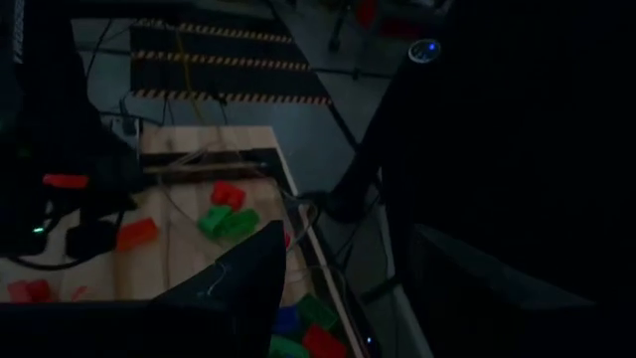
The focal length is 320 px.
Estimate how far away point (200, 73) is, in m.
2.276
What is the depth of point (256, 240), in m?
0.090
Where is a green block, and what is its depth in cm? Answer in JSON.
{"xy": [316, 313], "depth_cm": 51.1}
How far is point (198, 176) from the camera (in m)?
0.679
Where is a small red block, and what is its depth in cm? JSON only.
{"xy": [38, 288], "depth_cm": 44.4}
